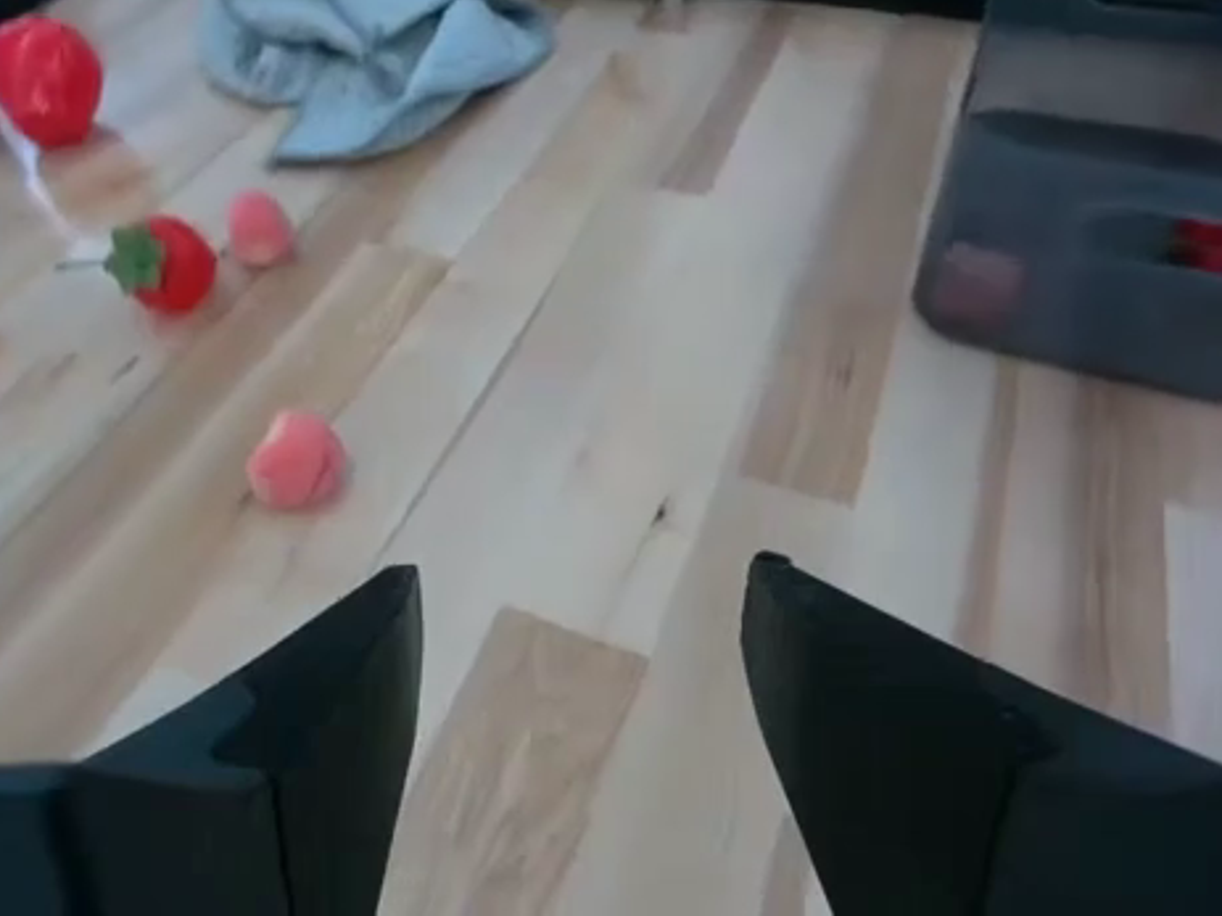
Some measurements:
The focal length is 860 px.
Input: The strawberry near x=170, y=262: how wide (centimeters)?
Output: 4.0
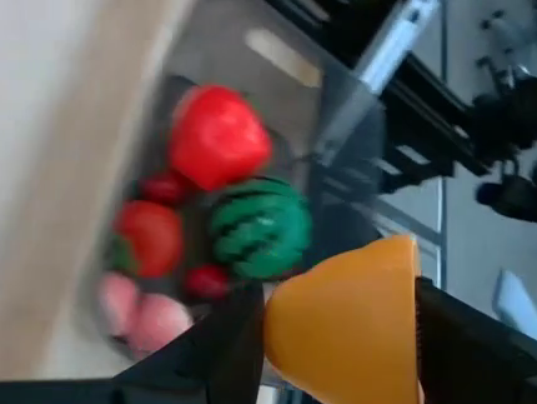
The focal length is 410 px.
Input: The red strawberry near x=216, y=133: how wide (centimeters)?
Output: 5.6
